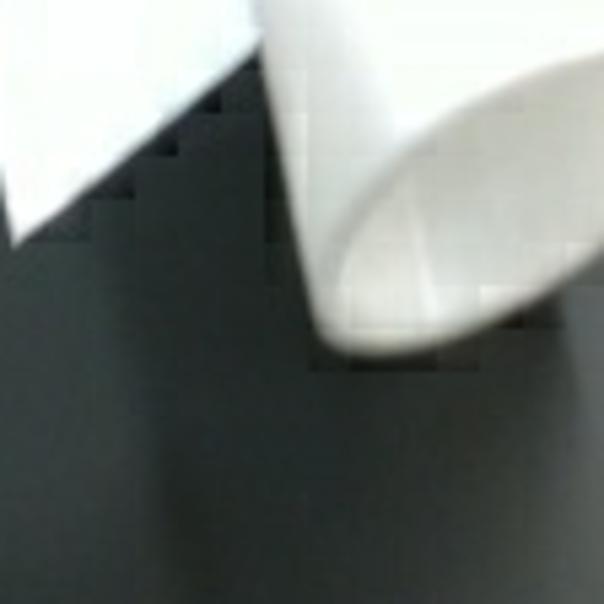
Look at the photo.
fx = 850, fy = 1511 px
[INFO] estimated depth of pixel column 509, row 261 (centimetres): 15.2
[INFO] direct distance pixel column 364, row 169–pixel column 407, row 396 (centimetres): 4.9
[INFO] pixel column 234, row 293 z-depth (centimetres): 16.3
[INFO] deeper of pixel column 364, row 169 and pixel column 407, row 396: pixel column 407, row 396
